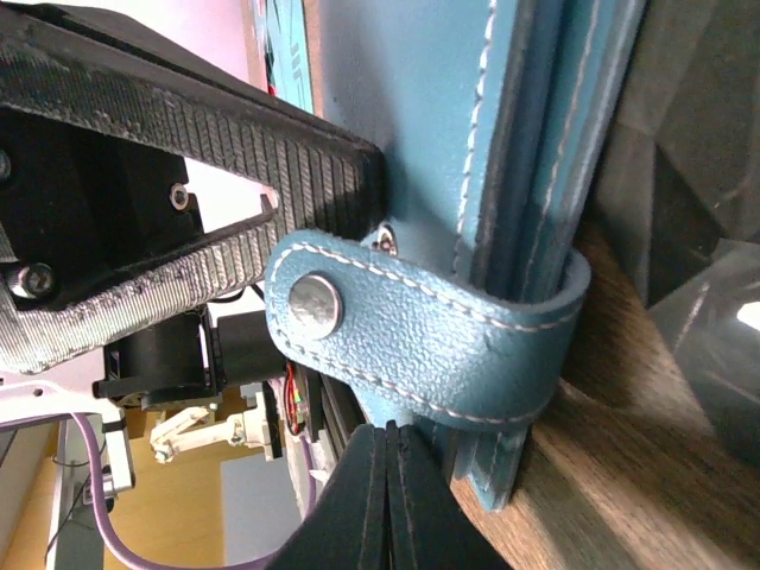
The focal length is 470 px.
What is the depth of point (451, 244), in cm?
6.4
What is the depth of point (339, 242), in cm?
6.7
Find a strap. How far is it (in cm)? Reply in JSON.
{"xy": [468, 359], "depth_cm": 6.0}
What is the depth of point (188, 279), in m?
0.082
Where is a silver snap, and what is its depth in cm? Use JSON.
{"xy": [315, 303], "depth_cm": 6.9}
